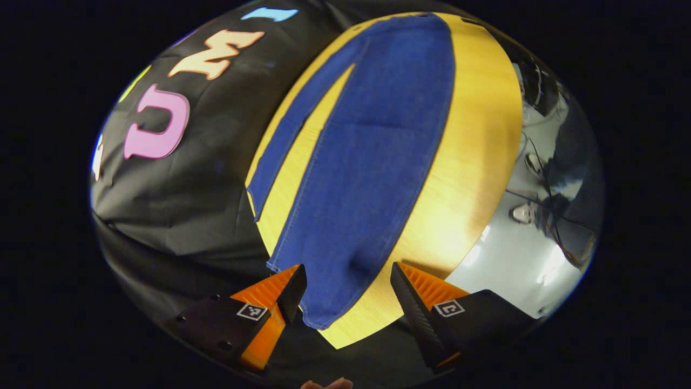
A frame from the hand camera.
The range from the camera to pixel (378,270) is 0.167 m.
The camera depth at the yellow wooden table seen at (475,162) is 0.121 m.
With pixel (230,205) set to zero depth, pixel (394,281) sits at -0.584 m.
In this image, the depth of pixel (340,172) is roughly 0.239 m.
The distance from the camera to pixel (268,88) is 0.496 m.
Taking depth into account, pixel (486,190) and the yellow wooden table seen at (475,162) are 0.032 m apart.
